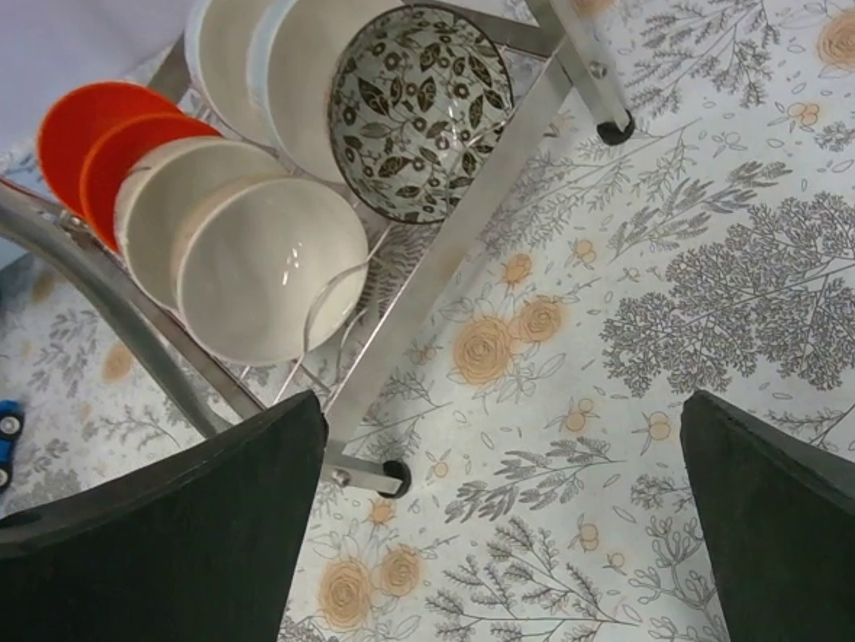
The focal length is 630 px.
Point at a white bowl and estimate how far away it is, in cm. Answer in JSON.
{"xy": [270, 241], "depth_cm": 37.4}
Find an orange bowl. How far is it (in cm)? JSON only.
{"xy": [125, 144], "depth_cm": 40.8}
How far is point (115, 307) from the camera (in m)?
0.216
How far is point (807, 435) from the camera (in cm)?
30.1
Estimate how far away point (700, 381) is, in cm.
33.0
